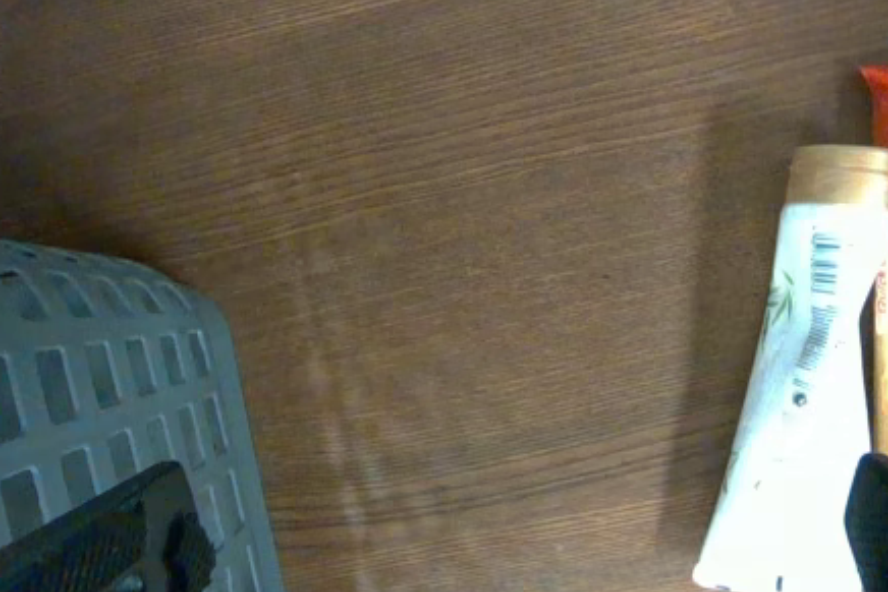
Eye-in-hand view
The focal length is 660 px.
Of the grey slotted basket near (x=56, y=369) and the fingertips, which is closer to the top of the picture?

The grey slotted basket near (x=56, y=369) is closer to the top edge than the fingertips.

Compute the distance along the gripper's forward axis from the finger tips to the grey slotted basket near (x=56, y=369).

The along-axis distance from the fingertips to the grey slotted basket near (x=56, y=369) works out to 11.1 centimeters.

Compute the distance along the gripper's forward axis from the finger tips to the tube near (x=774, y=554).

The along-axis distance from the fingertips to the tube near (x=774, y=554) works out to 14.6 centimeters.

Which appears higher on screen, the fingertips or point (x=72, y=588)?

The fingertips are higher in the frame.

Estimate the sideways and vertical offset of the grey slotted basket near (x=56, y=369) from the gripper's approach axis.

The in-plane displacement from the gripper axis to the grey slotted basket near (x=56, y=369) amounts to 15.8 centimeters to the left and 5.7 centimeters down.

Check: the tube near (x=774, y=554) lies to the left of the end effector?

no

